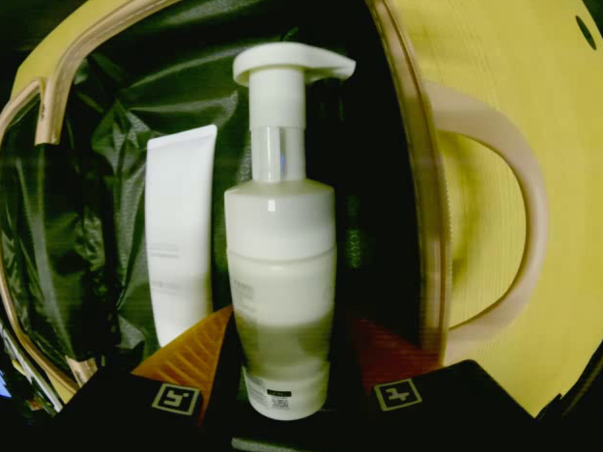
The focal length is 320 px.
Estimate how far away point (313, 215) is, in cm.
9.4
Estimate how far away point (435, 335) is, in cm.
9.6
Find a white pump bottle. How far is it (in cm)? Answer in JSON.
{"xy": [280, 207], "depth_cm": 9.2}
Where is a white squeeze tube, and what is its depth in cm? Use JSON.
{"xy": [182, 151], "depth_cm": 20.7}
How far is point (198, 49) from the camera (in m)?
0.19
